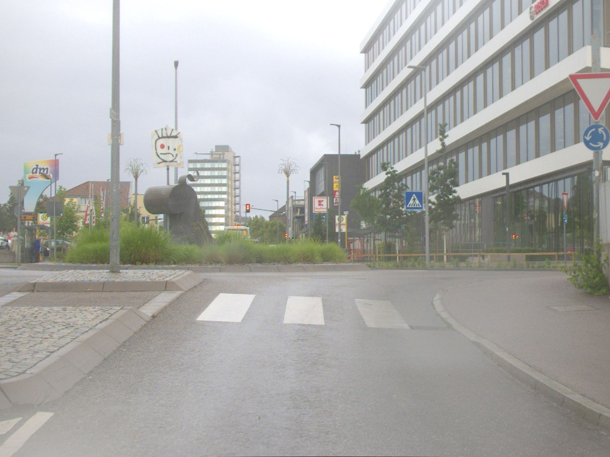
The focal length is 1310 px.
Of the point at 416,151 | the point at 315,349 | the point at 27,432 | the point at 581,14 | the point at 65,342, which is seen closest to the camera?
the point at 27,432

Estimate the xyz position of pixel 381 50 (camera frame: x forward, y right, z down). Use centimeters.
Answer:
(5228, 305, -709)

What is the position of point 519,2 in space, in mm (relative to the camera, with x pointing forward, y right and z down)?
(11855, 1956, -2042)

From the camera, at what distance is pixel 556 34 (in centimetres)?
1182

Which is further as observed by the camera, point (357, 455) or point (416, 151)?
point (416, 151)

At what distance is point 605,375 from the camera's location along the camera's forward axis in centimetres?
1102

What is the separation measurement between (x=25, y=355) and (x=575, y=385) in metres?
4.31

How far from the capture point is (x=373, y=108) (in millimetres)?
52686

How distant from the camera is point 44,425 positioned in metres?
8.80

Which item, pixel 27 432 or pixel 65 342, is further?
pixel 65 342

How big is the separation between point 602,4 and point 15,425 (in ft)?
21.0

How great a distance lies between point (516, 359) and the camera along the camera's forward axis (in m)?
12.3

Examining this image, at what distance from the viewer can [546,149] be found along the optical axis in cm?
1190

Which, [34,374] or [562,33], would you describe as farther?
[562,33]

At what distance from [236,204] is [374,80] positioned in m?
43.1

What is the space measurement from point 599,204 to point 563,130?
764 millimetres

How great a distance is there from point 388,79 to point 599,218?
41438 millimetres

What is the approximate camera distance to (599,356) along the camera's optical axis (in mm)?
12229

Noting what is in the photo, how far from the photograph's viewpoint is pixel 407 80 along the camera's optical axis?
171 feet

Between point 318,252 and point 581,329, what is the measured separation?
19846 millimetres

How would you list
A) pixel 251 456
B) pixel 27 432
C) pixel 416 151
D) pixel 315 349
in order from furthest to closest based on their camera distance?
pixel 416 151
pixel 315 349
pixel 27 432
pixel 251 456

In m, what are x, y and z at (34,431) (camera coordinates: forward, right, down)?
(8.62, -1.78, 1.32)

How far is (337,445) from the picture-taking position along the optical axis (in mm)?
8319
